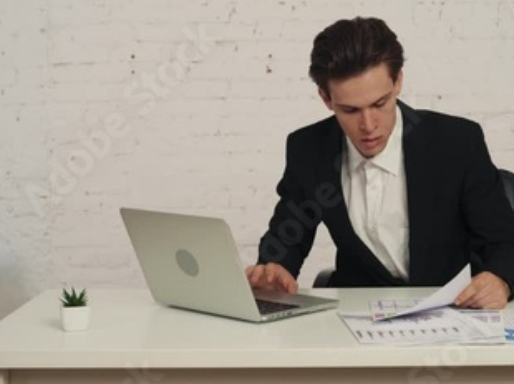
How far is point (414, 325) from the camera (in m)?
2.13
